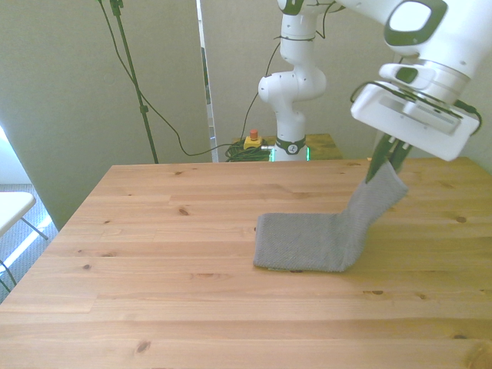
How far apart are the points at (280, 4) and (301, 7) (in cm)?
5.6
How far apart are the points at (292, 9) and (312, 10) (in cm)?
6.1
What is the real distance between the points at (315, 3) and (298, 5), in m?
0.05
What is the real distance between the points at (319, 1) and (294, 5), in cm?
7.0
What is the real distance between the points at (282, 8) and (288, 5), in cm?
2.4
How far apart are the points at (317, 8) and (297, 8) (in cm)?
5.8
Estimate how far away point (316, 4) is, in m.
0.80
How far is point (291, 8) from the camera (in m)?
0.79
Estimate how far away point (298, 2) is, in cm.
77.7
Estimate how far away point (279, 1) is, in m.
0.80
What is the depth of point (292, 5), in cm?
78.4
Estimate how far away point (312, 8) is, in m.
0.81
